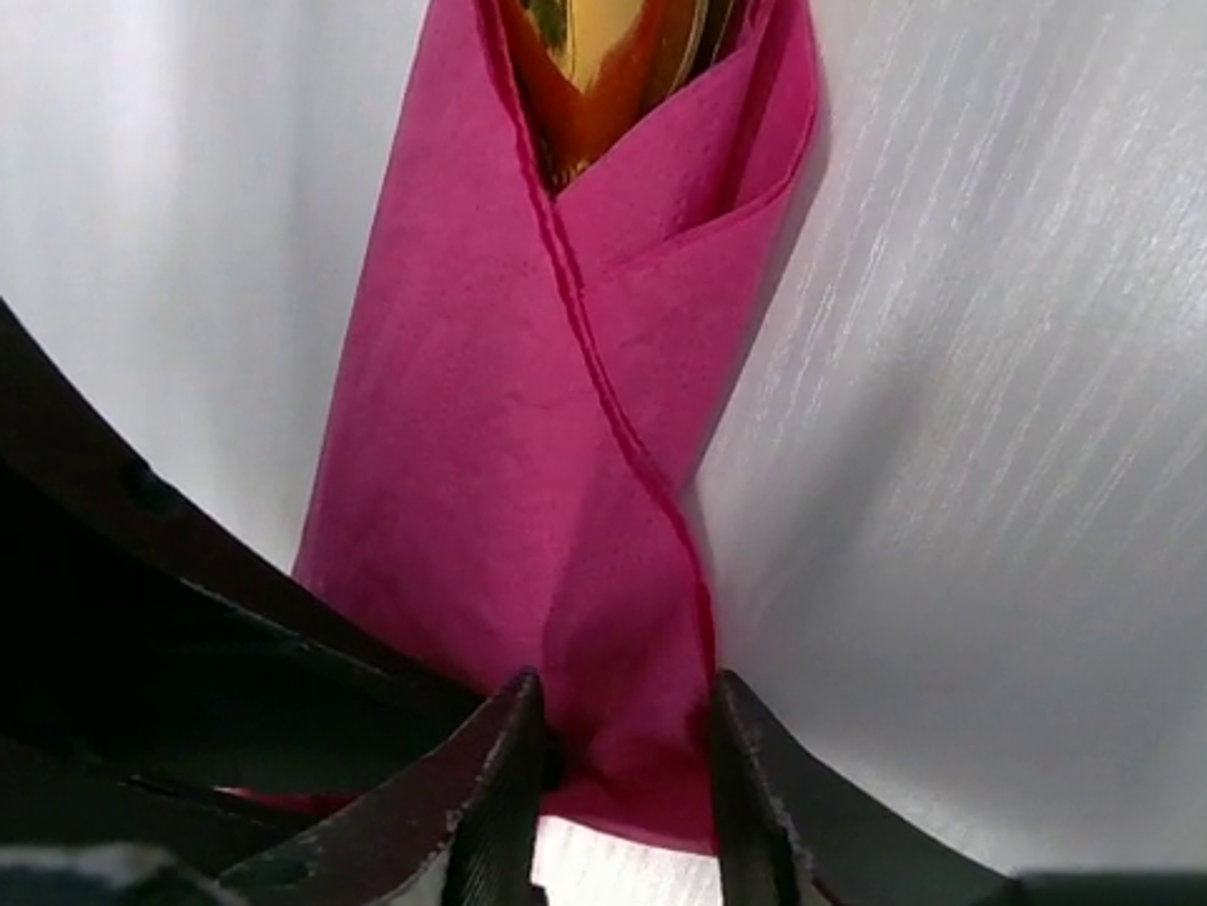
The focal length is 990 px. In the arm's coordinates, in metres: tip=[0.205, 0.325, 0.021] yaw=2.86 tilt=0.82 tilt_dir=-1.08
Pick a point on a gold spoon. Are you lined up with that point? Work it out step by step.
Gold spoon: pixel (603, 41)
Where the gripper would land, going straight down: (626, 691)
Error right in the image ~ 0.000 m
Error up in the image ~ 0.089 m
Image right, in the arm's axes = (cos(yaw), sin(yaw)) = (cos(2.86), sin(2.86)) = (-0.961, 0.278)
Image up, in the arm's axes = (-sin(yaw), cos(yaw)) = (-0.278, -0.961)
Move = error right * image right + error up * image up = 0.000 * (-0.961, 0.278) + 0.089 * (-0.278, -0.961) = (-0.025, -0.086) m
New position = tip + move = (0.205, 0.325) + (-0.025, -0.086) = (0.180, 0.239) m
Distance to move = sqrt((-0.025)**2 + (-0.086)**2) = 0.090 m
Lined up (within 0.02 m)? 0.090 >= 0.02, so no
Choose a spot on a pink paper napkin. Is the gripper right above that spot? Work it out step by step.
Pink paper napkin: pixel (543, 347)
Where the gripper would land, going straight down: (626, 691)
Error right in the image ~ -0.010 m
Error up in the image ~ 0.051 m
Image right, in the arm's axes = (cos(yaw), sin(yaw)) = (cos(2.86), sin(2.86)) = (-0.961, 0.278)
Image up, in the arm's axes = (-sin(yaw), cos(yaw)) = (-0.278, -0.961)
Move = error right * image right + error up * image up = -0.010 * (-0.961, 0.278) + 0.051 * (-0.278, -0.961) = (-0.005, -0.052) m
New position = tip + move = (0.205, 0.325) + (-0.005, -0.052) = (0.200, 0.273) m
Distance to move = sqrt((-0.005)**2 + (-0.052)**2) = 0.052 m
Lined up (within 0.02 m)? 0.052 >= 0.02, so no
